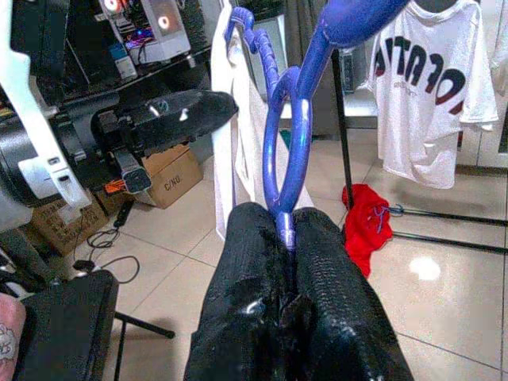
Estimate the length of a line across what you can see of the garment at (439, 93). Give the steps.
True span ≈ 32.9 cm
Edges: (377, 102), (492, 86)
Span in the image = sqrt((492 - 377)^2 + (102 - 86)^2) = 116 px
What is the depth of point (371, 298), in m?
0.062
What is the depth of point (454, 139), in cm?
81.7
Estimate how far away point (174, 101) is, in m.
0.181
